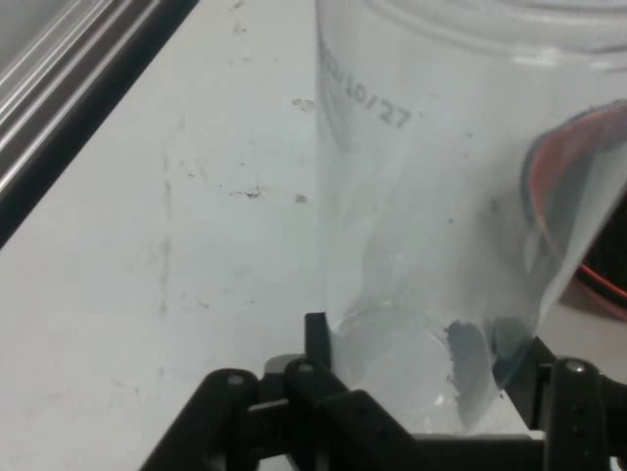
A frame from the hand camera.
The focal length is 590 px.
Q1. What's nearer the camera in this picture, the spot at (170, 231) or the spot at (203, 60)? Reply in plain English.
A1. The spot at (170, 231) is closest.

Q2. What's nearer the camera in this picture, the spot at (81, 302) or the spot at (16, 141)? Reply in plain English.
A2. The spot at (81, 302) is closest.

Q3. What's nearer the camera in this picture, the spot at (239, 138) or the spot at (194, 338)? Reply in plain English.
A3. The spot at (194, 338) is closest.

